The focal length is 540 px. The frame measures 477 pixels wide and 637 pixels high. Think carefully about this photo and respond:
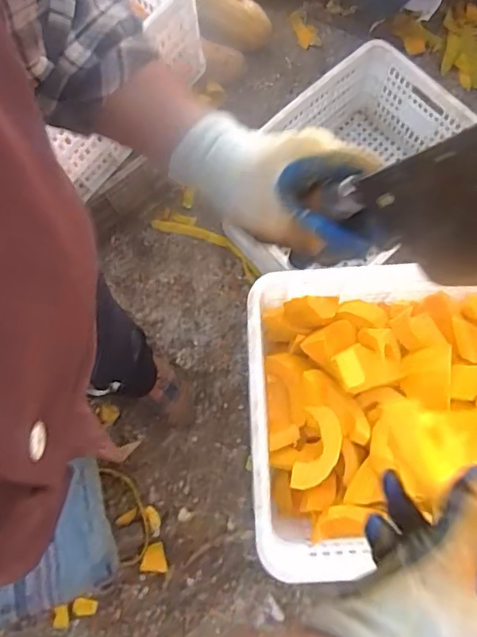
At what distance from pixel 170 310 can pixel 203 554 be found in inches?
20.07

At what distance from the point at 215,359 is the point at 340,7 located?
1.070m

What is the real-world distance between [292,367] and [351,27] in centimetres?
112.1

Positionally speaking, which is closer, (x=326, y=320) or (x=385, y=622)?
(x=385, y=622)

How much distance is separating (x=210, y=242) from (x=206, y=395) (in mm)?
363

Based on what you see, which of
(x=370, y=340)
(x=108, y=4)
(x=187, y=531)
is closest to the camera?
(x=108, y=4)

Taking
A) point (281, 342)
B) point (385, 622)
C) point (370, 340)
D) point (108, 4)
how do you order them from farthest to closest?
point (281, 342)
point (370, 340)
point (108, 4)
point (385, 622)

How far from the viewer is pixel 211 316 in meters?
1.342

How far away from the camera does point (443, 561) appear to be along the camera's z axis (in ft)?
1.052

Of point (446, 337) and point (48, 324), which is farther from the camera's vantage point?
point (446, 337)

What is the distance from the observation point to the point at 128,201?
1.237m

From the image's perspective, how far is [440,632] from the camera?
1.014 feet

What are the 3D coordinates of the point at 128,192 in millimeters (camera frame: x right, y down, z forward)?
(-251, -290, 1208)

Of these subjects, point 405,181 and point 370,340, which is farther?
point 370,340

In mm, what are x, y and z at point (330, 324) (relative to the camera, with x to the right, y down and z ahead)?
(145, 3, 867)

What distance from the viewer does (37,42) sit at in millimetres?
267

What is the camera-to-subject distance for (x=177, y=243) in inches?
53.63

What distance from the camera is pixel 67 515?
1.043 m

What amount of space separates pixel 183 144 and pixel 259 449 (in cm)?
47.5

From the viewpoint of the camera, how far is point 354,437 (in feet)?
2.745

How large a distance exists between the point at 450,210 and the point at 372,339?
23.18 inches

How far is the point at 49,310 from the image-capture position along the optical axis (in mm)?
275

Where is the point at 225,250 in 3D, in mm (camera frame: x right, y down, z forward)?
(-33, -178, 1358)
